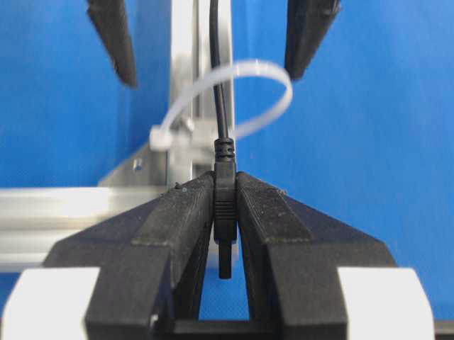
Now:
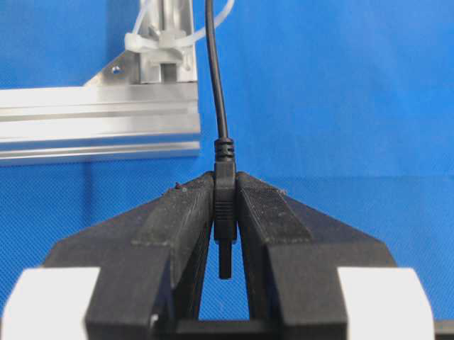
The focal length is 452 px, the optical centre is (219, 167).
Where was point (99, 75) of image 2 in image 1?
[117, 170]
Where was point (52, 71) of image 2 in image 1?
[64, 150]
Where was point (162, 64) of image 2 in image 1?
[194, 165]
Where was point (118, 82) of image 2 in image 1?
[138, 183]
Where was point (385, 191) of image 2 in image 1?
out of view
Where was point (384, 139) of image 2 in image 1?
out of view
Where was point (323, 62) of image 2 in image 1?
[389, 152]
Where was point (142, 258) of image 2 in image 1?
on the gripper
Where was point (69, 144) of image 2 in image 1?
hidden
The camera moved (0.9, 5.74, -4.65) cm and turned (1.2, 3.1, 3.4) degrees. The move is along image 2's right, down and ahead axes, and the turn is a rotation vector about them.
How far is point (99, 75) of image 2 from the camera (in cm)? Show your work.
Same point in image 1: (117, 170)
Lens distortion: small
Corrected for the turn = (117, 170) rotated by (-1.2, -3.1, -3.4) degrees = (92, 186)
Parallax in y = 186 - 75 = 111 px
Pixels from centre = 186 - 167 = 19 px
Depth = (focal length × move down - pixels from centre × move ahead) / parallax = (452 × 5.74 - 19 × (-4.65)) / 111 = (2594.48 - (-88.35)) / 111 = 2682.83 / 111 = 24.2 cm
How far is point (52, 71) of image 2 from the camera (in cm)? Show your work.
Same point in image 1: (64, 150)
Lens distortion: small
Corrected for the turn = (64, 150) rotated by (-1.2, -3.1, -3.4) degrees = (36, 169)
Parallax in y = 169 - 71 = 98 px
Pixels from centre = 169 - 167 = 2 px
Depth = (focal length × move down - pixels from centre × move ahead) / parallax = (452 × 5.74 - 2 × (-4.65)) / 98 = (2594.48 - (-9.3)) / 98 = 2603.78 / 98 = 26.6 cm
